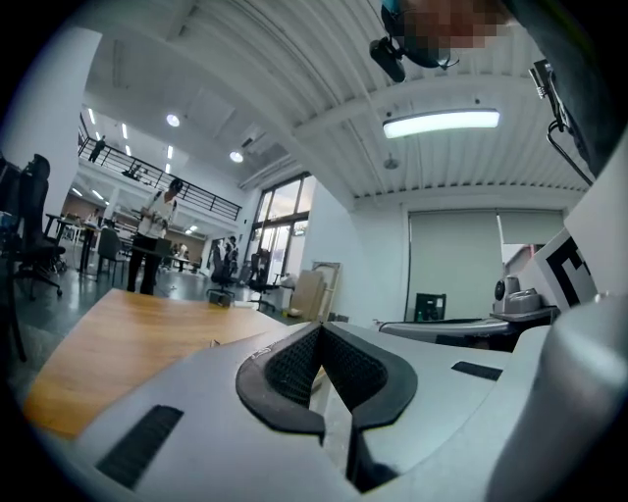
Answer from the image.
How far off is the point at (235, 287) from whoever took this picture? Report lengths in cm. 429 cm
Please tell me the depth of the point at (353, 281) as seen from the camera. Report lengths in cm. 271 cm
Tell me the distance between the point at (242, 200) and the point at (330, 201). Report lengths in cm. 488 cm
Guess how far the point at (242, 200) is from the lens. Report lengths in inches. 251 in
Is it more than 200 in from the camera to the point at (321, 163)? Nope
